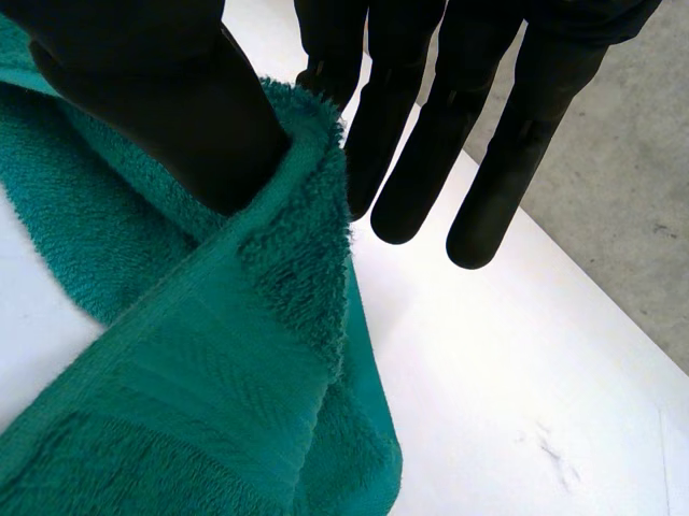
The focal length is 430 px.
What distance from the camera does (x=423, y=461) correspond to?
0.229 meters

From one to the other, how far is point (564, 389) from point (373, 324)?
0.199 metres

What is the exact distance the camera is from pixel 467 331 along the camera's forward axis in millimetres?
329

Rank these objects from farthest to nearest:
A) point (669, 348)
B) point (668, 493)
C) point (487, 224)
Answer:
point (669, 348)
point (668, 493)
point (487, 224)

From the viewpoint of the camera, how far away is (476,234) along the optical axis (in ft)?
0.408

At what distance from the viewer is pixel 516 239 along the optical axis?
528 mm

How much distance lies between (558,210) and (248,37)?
1.536 ft

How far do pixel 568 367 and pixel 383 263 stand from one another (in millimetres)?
211

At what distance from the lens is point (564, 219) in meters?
0.602

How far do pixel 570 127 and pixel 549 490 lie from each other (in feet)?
1.543

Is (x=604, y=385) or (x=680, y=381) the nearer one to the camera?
(x=604, y=385)

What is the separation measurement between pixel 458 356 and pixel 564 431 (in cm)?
10.6

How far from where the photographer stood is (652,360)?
1.747ft

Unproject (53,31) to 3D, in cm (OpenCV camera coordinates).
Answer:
(-4.2, -3.3, 6.2)

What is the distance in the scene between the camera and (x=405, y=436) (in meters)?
0.232

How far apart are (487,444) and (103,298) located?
0.766 ft

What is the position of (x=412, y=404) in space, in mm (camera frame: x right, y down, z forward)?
(43, 89, 250)

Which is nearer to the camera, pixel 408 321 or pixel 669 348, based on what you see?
pixel 408 321

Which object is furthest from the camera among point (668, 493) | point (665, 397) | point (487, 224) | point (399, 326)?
point (665, 397)

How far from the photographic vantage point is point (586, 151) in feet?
1.843

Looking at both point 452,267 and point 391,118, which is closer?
point 391,118

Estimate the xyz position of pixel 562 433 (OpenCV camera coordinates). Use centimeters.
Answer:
(16.6, 13.4, 31.4)

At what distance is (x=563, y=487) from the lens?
277mm
